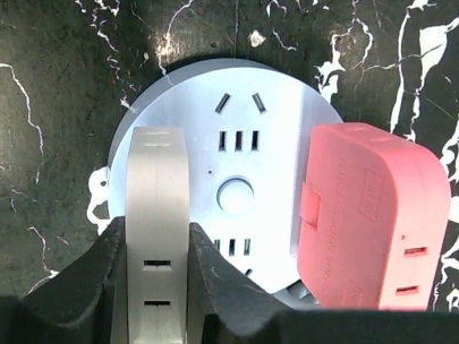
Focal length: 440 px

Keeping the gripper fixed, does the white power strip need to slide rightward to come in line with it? No
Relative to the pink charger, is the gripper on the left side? Yes
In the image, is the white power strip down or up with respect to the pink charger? up
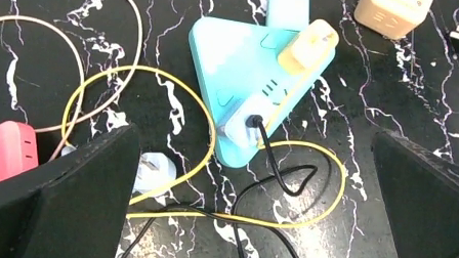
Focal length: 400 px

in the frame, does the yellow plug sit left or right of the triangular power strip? right
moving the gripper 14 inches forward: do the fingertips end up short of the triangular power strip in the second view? No
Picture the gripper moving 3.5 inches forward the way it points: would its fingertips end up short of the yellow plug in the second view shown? Yes
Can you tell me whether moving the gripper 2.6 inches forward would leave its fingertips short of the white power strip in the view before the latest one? No
